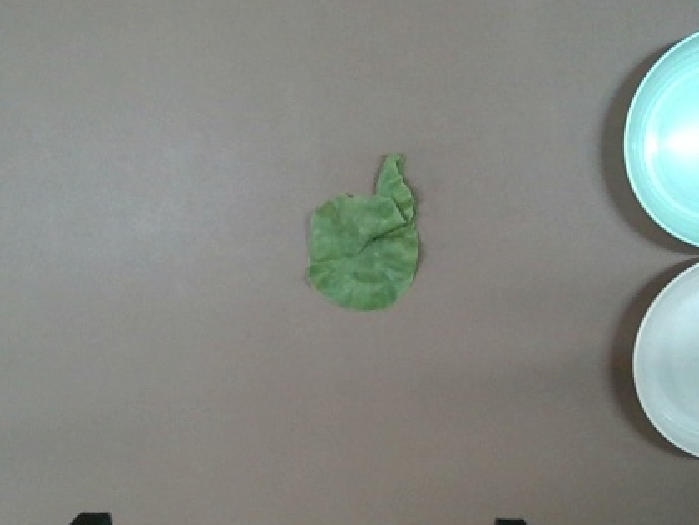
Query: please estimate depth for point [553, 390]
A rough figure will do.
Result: 62 cm
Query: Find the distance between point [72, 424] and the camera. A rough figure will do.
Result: 64 cm
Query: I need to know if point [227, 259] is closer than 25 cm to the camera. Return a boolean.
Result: False
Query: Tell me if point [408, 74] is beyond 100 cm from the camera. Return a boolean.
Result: False
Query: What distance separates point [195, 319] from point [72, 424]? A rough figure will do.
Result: 17 cm
